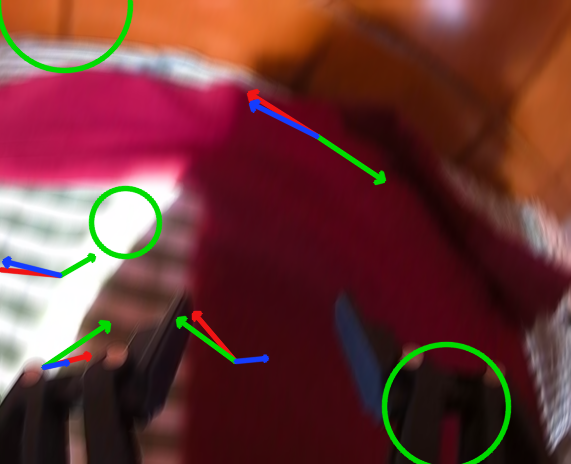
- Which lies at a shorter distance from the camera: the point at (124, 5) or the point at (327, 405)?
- The nearer one is the point at (327, 405).
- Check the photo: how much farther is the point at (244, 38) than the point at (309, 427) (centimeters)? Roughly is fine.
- The point at (244, 38) is farther by 23 cm.
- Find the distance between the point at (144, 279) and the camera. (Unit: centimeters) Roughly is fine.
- I'd say 16 cm.
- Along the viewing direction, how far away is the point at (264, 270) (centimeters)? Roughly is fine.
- 20 cm or so.
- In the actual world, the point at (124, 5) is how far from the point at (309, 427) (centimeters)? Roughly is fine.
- About 54 cm apart.
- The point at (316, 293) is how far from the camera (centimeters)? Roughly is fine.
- Maybe 20 cm.
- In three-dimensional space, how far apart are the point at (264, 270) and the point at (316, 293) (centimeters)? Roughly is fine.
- Straight line: 4 cm.
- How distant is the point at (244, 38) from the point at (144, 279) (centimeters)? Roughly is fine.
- My estimate is 39 cm.
